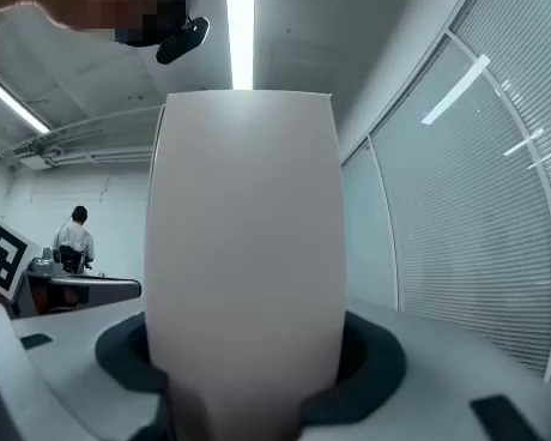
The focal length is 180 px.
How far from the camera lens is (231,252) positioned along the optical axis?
0.07 meters

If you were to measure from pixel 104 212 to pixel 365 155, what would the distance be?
391.3 centimetres

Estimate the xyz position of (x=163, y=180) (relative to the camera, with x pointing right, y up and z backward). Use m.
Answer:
(-0.045, 0.016, -0.063)

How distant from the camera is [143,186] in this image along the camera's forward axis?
2502 mm

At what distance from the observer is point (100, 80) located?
1521 mm

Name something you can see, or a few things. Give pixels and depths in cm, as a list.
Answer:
- folder [243,251]: 6.8 cm

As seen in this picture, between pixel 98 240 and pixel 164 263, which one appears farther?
pixel 98 240

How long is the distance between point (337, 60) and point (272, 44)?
0.89m

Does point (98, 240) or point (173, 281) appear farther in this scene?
point (98, 240)

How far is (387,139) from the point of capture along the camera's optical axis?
136.7cm

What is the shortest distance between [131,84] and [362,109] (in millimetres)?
3330

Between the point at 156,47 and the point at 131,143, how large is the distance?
5.621 feet

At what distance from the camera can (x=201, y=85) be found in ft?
7.10

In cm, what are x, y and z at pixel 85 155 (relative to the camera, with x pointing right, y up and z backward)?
(-312.5, 101.1, -189.7)

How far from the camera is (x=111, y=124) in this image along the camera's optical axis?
7.195 ft

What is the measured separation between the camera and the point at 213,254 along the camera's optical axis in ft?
0.21

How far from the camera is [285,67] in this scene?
1975 mm

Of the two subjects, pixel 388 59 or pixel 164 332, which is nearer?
pixel 164 332
